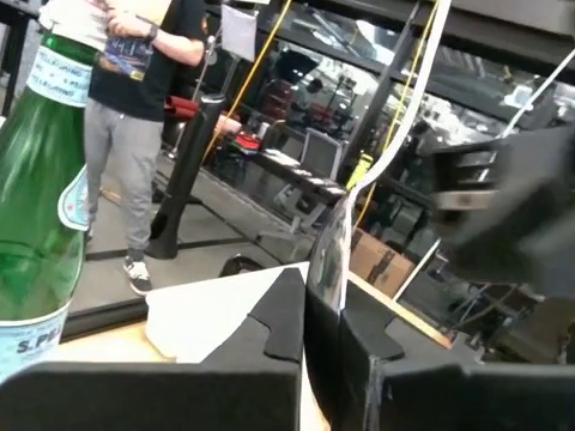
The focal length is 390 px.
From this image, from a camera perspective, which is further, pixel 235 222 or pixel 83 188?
pixel 235 222

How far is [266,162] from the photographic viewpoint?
2322mm

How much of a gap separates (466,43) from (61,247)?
3.764 metres

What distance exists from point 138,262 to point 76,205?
1.992 metres

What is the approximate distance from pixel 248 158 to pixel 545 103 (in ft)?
5.391

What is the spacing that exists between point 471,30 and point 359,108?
1.081 meters

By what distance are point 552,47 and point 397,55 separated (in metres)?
1.167

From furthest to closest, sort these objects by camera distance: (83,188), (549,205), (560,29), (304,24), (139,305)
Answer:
(304,24)
(560,29)
(139,305)
(83,188)
(549,205)

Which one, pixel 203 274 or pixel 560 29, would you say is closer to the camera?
pixel 203 274

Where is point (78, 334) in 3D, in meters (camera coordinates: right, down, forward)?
(-0.209, 0.119, 0.372)

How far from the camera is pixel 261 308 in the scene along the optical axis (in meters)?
0.078

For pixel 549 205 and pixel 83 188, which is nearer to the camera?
pixel 549 205

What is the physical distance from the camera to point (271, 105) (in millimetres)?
4258

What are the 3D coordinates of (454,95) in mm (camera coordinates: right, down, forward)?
(1499, -1086, 3596)

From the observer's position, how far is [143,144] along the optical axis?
1743mm

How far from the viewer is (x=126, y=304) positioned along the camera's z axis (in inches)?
16.58

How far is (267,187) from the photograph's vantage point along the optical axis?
3983 millimetres

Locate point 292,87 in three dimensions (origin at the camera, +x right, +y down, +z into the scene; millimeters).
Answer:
(49, -1360, 4162)

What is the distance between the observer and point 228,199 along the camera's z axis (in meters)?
4.068

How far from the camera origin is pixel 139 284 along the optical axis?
1945 millimetres

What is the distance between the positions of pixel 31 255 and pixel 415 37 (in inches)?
155.48

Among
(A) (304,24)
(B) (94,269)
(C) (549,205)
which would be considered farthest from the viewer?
(A) (304,24)

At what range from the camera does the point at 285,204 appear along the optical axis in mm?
3663
